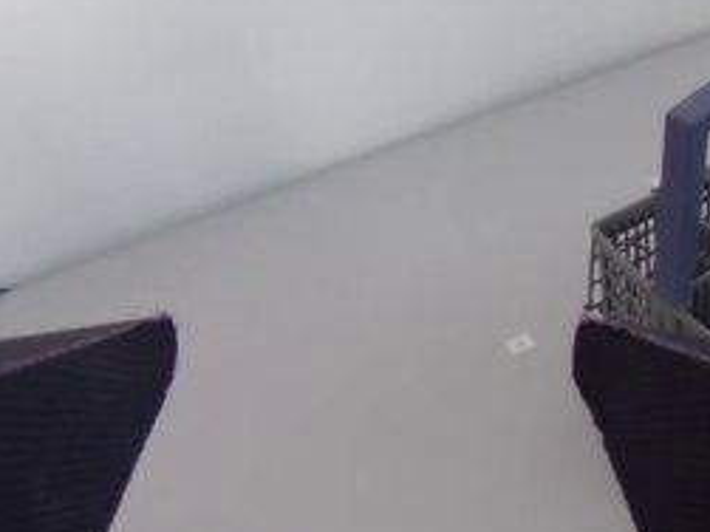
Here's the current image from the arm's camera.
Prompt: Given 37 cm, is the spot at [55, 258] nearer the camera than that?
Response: no

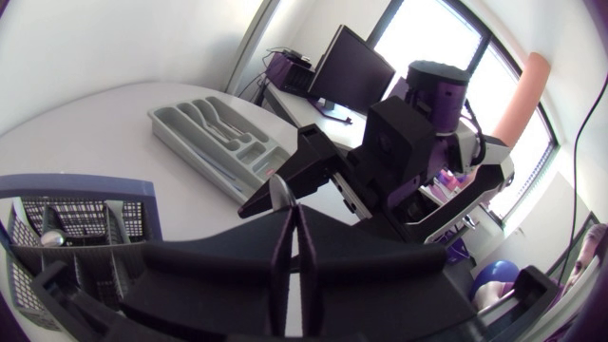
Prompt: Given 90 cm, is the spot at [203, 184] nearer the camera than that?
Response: yes

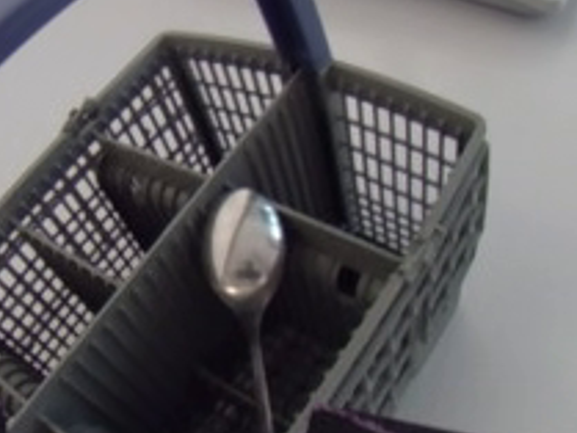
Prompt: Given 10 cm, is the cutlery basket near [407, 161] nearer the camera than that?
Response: no

